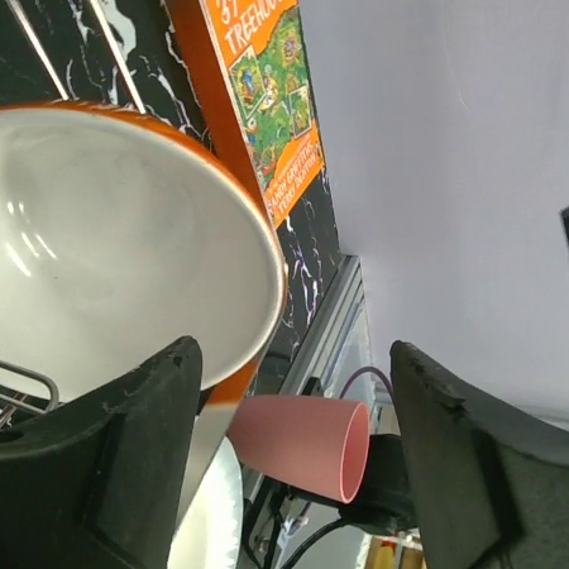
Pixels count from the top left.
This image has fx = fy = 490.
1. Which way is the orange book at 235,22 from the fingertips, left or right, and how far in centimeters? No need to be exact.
left 5
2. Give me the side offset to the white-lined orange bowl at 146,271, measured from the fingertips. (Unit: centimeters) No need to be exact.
left 6
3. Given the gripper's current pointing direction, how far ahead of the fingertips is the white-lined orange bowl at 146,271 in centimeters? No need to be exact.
4
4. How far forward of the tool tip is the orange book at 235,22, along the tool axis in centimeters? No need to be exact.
26
